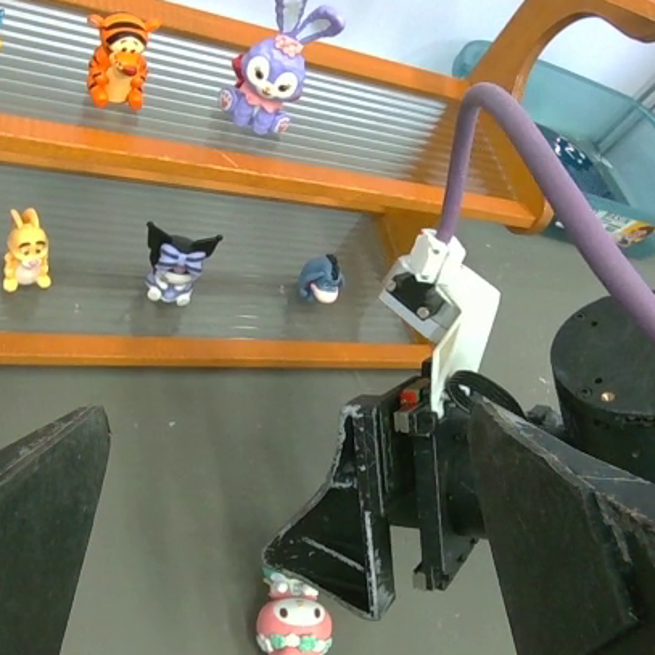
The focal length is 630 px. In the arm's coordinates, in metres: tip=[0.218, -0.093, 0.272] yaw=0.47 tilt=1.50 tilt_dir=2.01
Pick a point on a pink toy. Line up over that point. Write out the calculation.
Pink toy: at (293, 623)
Where the gripper would land: (102, 627)
Gap right in the picture ≈ 0.098 m
Gap up in the picture ≈ 0.004 m
Picture right, in the arm's axes = (cos(yaw), sin(yaw)) = (cos(0.47), sin(0.47)) = (0.892, 0.453)
Picture up, in the arm's axes = (-sin(yaw), cos(yaw)) = (-0.453, 0.892)
Move = gap right × picture right + gap up × picture up = 0.098 × (0.892, 0.453) + 0.004 × (-0.453, 0.892) = (0.086, 0.048) m
New position = tip + move = (0.218, -0.093) + (0.086, 0.048) = (0.304, -0.045) m
Length of the move = √(0.086² + 0.048²) = 0.098 m
Lined up to begin with (within 0.02 m)? 0.098 ≥ 0.02, so no
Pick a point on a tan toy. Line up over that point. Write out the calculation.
Tan toy: at (28, 240)
Where the gripper would land: (102, 627)
Gap right in the picture ≈ -0.091 m
Gap up in the picture ≈ 0.201 m
Picture right, in the arm's axes = (cos(yaw), sin(yaw)) = (cos(0.47), sin(0.47)) = (0.892, 0.453)
Picture up, in the arm's axes = (-sin(yaw), cos(yaw)) = (-0.453, 0.892)
Move = gap right × picture right + gap up × picture up = -0.091 × (0.892, 0.453) + 0.201 × (-0.453, 0.892) = (-0.172, 0.138) m
New position = tip + move = (0.218, -0.093) + (-0.172, 0.138) = (0.046, 0.045) m
Length of the move = √((-0.172)² + 0.138²) = 0.221 m
Lined up to begin with (within 0.02 m)? 0.221 ≥ 0.02, so no
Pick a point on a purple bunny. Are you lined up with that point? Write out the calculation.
Purple bunny: at (271, 68)
Where the gripper would land: (102, 627)
Gap right in the picture ≈ 0.013 m
Gap up in the picture ≈ 0.245 m
Picture right, in the arm's axes = (cos(yaw), sin(yaw)) = (cos(0.47), sin(0.47)) = (0.892, 0.453)
Picture up, in the arm's axes = (-sin(yaw), cos(yaw)) = (-0.453, 0.892)
Move = gap right × picture right + gap up × picture up = 0.013 × (0.892, 0.453) + 0.245 × (-0.453, 0.892) = (-0.099, 0.224) m
New position = tip + move = (0.218, -0.093) + (-0.099, 0.224) = (0.119, 0.131) m
Length of the move = √((-0.099)² + 0.224²) = 0.245 m
Lined up (within 0.02 m)? 0.245 ≥ 0.02, so no
